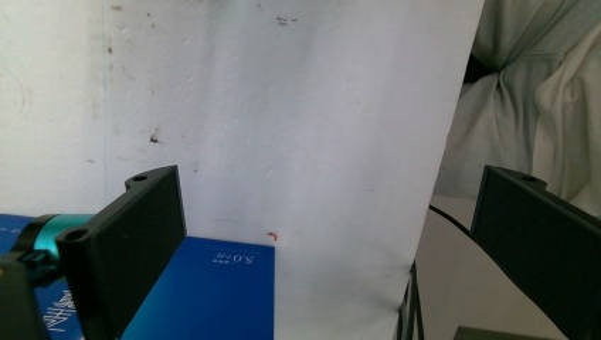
Quick one: depth of the spot at (247, 61)?
A. 14.7 cm B. 25.1 cm
Answer: B.
Depth of the spot at (148, 115) from the viewer?
A. 44.8 cm B. 25.5 cm
Answer: B.
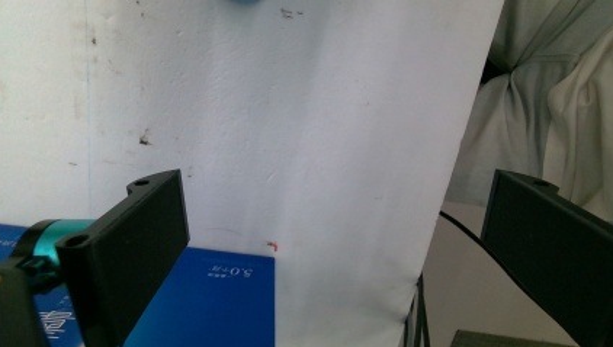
Quick one: depth of the spot at (575, 289)?
A. 4.1 cm B. 6.8 cm
Answer: B.
Depth of the spot at (225, 230) from the viewer?
A. 2.9 cm B. 27.1 cm C. 12.8 cm D. 6.1 cm
Answer: B.
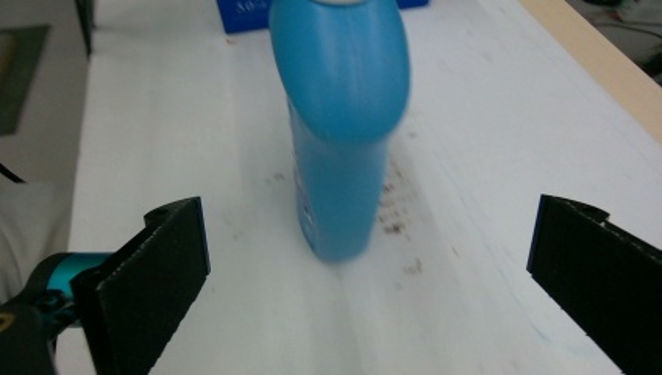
Quick one: depth of the spot at (281, 171)?
A. 13.4 cm B. 28.7 cm C. 19.6 cm D. 42.1 cm
Answer: B.
Depth of the spot at (519, 144) from the viewer?
A. 30.5 cm B. 52.4 cm
Answer: A.
